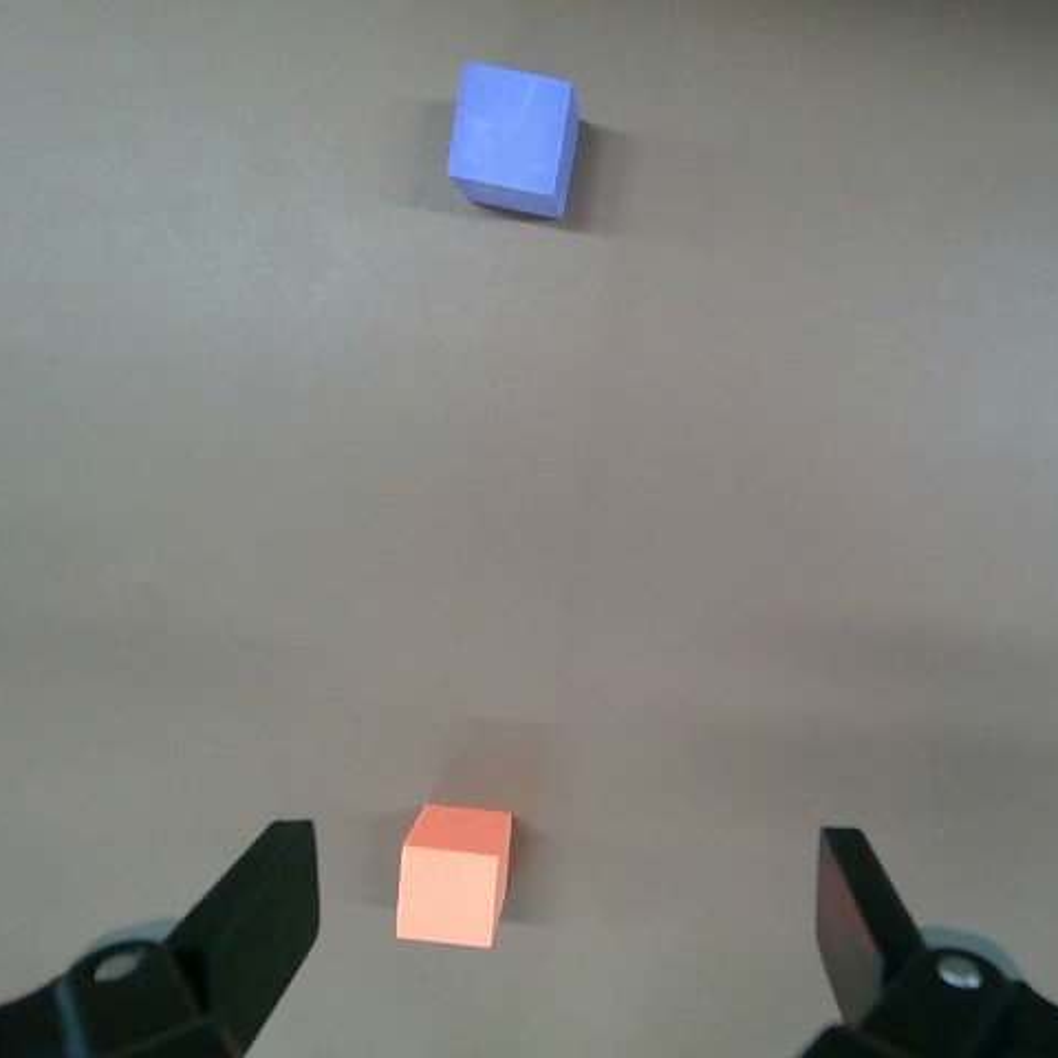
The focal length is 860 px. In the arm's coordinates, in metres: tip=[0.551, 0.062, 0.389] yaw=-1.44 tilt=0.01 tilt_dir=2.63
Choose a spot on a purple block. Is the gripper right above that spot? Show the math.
Purple block: pixel (512, 139)
Where the gripper would land: (613, 548)
Offset right in the picture ≈ -0.050 m
Offset up in the picture ≈ 0.234 m
Picture right, in the arm's axes = (cos(yaw), sin(yaw)) = (cos(-1.44), sin(-1.44)) = (0.130, -0.991)
Picture up, in the arm's axes = (-sin(yaw), cos(yaw)) = (0.991, 0.130)
Move = offset right × picture right + offset up × picture up = -0.050 × (0.130, -0.991) + 0.234 × (0.991, 0.130) = (0.225, 0.080) m
Target = tip + move = (0.551, 0.062) + (0.225, 0.080) = (0.776, 0.142) m
Distance to move = √(0.225² + 0.080²) = 0.239 m
Lined up (within 0.02 m)? 0.239 ≥ 0.02, so no
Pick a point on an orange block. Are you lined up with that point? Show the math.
Orange block: pixel (455, 876)
Where the gripper would land: (613, 548)
Offset right in the picture ≈ -0.101 m
Offset up in the picture ≈ -0.196 m
Picture right, in the arm's axes = (cos(yaw), sin(yaw)) = (cos(-1.44), sin(-1.44)) = (0.130, -0.991)
Picture up, in the arm's axes = (-sin(yaw), cos(yaw)) = (0.991, 0.130)
Move = offset right × picture right + offset up × picture up = -0.101 × (0.130, -0.991) + (-0.196) × (0.991, 0.130) = (-0.207, 0.075) m
Target = tip + move = (0.551, 0.062) + (-0.207, 0.075) = (0.344, 0.137) m
Distance to move = √((-0.207)² + 0.075²) = 0.220 m
Lined up (within 0.02 m)? 0.220 ≥ 0.02, so no
